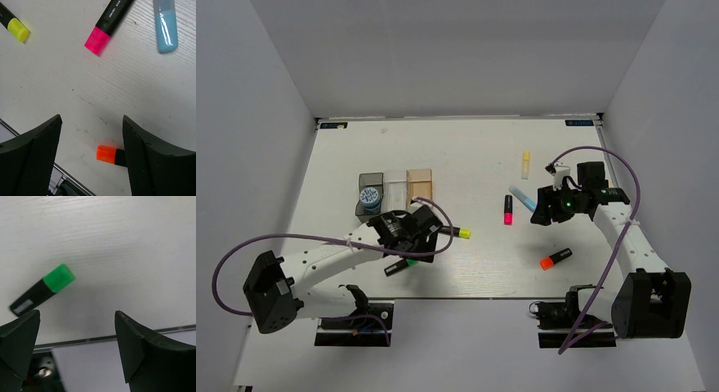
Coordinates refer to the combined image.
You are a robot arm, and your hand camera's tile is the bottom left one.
The estimated width of the green-ended black highlighter near (42, 290) is 27 millimetres.
By my estimate, the green-ended black highlighter near (42, 290) is 213 millimetres from the camera.
